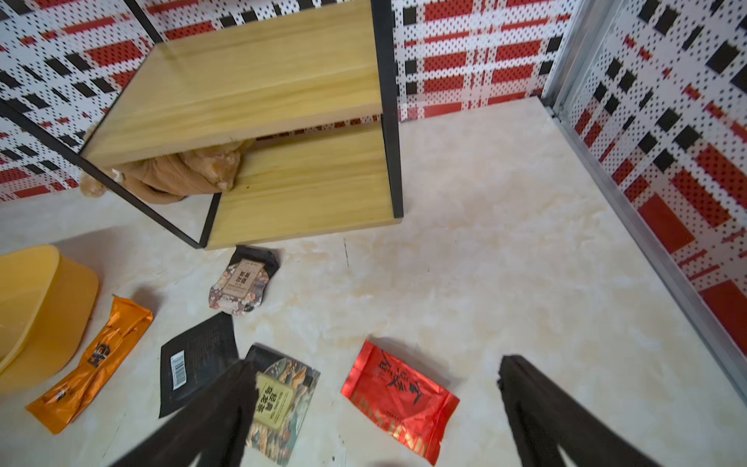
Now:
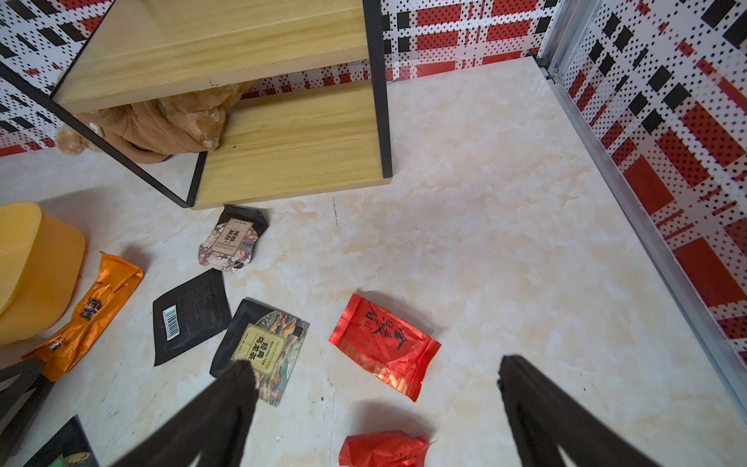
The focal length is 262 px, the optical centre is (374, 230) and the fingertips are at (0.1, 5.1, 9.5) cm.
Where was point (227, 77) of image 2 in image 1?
[247, 132]
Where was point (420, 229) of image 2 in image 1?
[432, 271]
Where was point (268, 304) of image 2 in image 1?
[278, 351]
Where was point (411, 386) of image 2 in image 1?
[428, 446]
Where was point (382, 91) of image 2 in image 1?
[393, 134]
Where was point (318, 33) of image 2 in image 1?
[332, 88]
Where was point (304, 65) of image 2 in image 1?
[319, 120]
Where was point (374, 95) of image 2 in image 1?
[384, 137]
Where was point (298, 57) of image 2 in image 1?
[314, 114]
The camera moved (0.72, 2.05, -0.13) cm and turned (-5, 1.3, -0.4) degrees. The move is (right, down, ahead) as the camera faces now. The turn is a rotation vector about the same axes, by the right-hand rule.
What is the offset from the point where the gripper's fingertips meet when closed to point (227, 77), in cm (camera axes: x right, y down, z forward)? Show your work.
Same point in image 1: (247, 132)
Lens distortion: small, but non-square pixels can throw off triangulation
Estimated depth ≈ 23.0 cm
Right of the camera ≈ -12.9 cm
Down from the camera ≈ -12.6 cm
From the fingertips = (right, down, depth) − fingertips = (-12.9, -12.6, 23.0) − (0.1, 5.1, 9.5) = (-13.0, -17.7, 13.5) cm
If I closed now, would that point be between the fingertips? no
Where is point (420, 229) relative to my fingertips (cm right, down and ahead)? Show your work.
Same point in image 1: (432, 271)
Lens distortion: small, but non-square pixels can throw off triangulation
Estimated depth ≈ 33.9 cm
Right of the camera = (x − centre x) × depth ÷ focal length = (420 − 374) × 33.9 ÷ 262 = 6.0 cm
Down from the camera = (y − centre y) × depth ÷ focal length = (229 − 230) × 33.9 ÷ 262 = -0.1 cm
From the fingertips = (right, down, depth) − fingertips = (6.0, -0.1, 33.9) − (0.1, 5.1, 9.5) = (5.9, -5.2, 24.4) cm
If I closed now, would that point be between the fingertips? no
